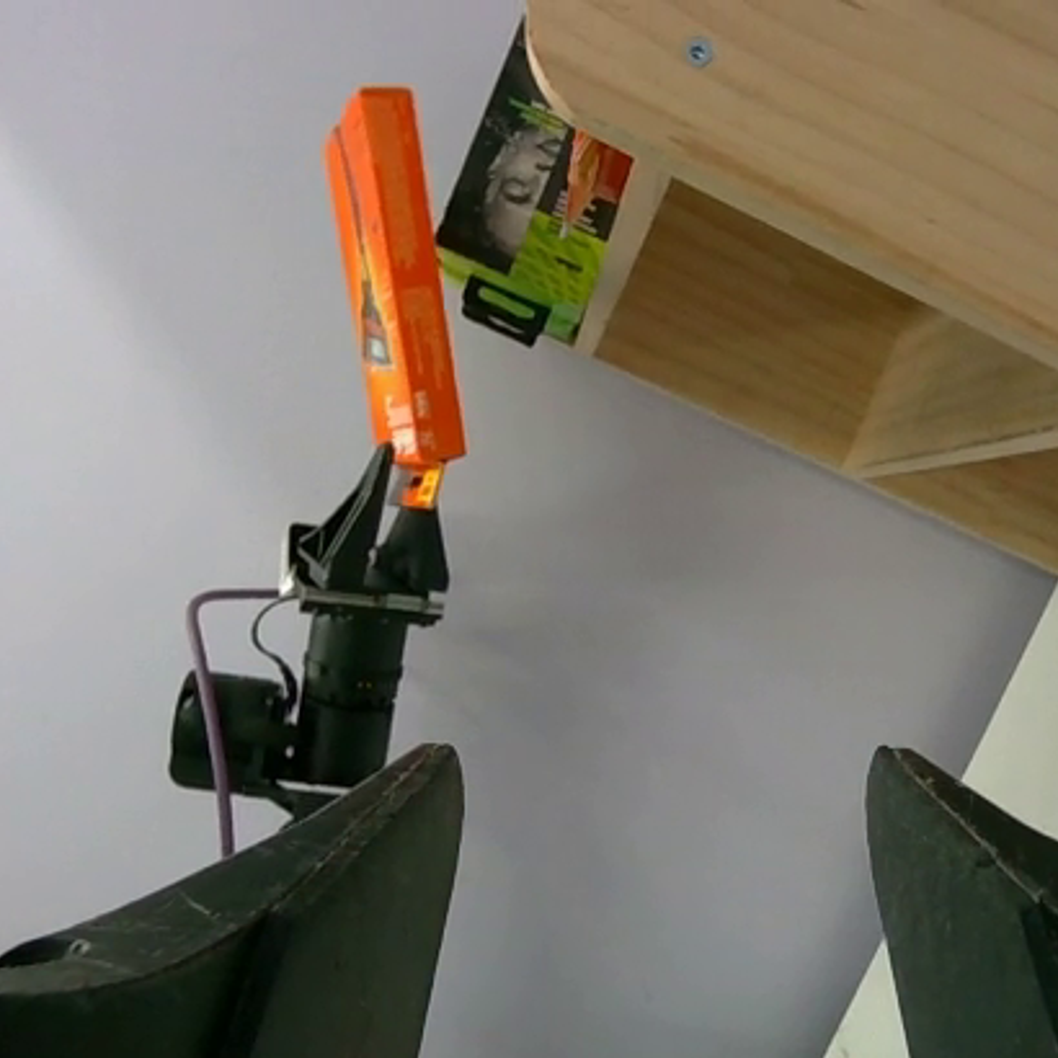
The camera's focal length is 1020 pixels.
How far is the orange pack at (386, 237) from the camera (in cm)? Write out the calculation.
True span ≈ 18.6 cm
Edge pixels: (364, 91), (425, 484)
Span in the image = √((425 - 364)² + (484 - 91)²) = 398 px
Depth = focal length · true span / span in the image = 1020 · 18.6 / 398 = 47.7 cm
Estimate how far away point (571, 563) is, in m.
0.813
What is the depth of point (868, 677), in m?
0.859
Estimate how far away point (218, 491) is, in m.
0.774
